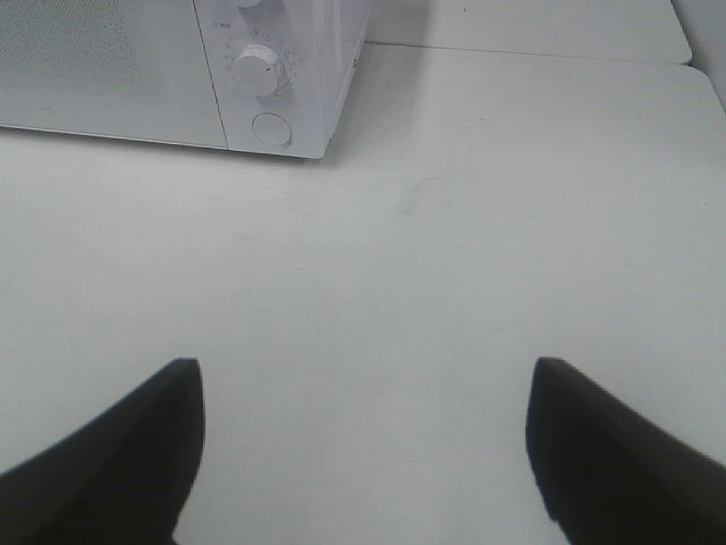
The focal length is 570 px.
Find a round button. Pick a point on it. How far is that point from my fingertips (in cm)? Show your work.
Where the fingertips would meet: at (364, 398), depth: about 12.0 cm
Round button: at (270, 127), depth: about 51.0 cm
Forward = object depth - fingertip depth = 51.0 - 12.0 = 39.0 cm
Right of the fingertips: about -8.4 cm
Down from the fingertips: about -14.2 cm
Total distance = sqrt(forward^2 + right^2 + down^2) = sqrt(39.0^2 + (-8.4)^2 + (-14.2)^2) = 42.3 cm
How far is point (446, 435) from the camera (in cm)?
36.1
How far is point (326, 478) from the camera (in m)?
0.345
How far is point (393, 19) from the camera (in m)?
0.738
